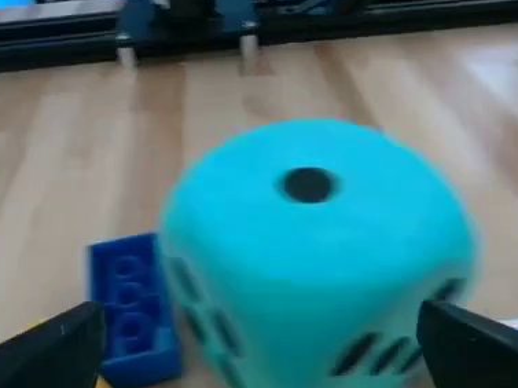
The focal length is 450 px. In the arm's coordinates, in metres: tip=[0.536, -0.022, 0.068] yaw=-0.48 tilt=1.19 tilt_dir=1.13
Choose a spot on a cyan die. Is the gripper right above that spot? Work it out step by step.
Cyan die: at (315, 235)
Going straight down, the gripper lands at: (270, 338)
Gap right in the image ≈ 0.014 m
Gap up in the image ≈ 0.019 m
Image right, in the arm's axes = (cos(yaw), sin(yaw)) = (cos(-0.48), sin(-0.48)) = (0.887, -0.462)
Image up, in the arm's axes = (-sin(yaw), cos(yaw)) = (0.462, 0.887)
Move = gap right × image right + gap up × image up = 0.014 × (0.887, -0.462) + 0.019 × (0.462, 0.887) = (0.021, 0.010) m
New position = tip + move = (0.536, -0.022) + (0.021, 0.010) = (0.557, -0.012) m
Distance to move = √(0.021² + 0.010²) = 0.023 m
Lined up (within 0.02 m)? 0.023 ≥ 0.02, so no
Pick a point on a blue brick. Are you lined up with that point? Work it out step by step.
Blue brick: at (144, 357)
Going straight down, the gripper lands at: (270, 338)
Gap right in the image ≈ -0.046 m
Gap up in the image ≈ 0.025 m (measured in the arm's xy plane; from this camera angle, the point appears below the landing spot)
Image right, in the arm's axes = (cos(yaw), sin(yaw)) = (cos(-0.48), sin(-0.48)) = (0.887, -0.462)
Image up, in the arm's axes = (-sin(yaw), cos(yaw)) = (0.462, 0.887)
Move = gap right × image right + gap up × image up = -0.046 × (0.887, -0.462) + 0.025 × (0.462, 0.887) = (-0.029, 0.043) m
New position = tip + move = (0.536, -0.022) + (-0.029, 0.043) = (0.507, 0.021) m
Distance to move = √((-0.029)² + 0.043²) = 0.052 m
Lined up (within 0.02 m)? 0.052 ≥ 0.02, so no
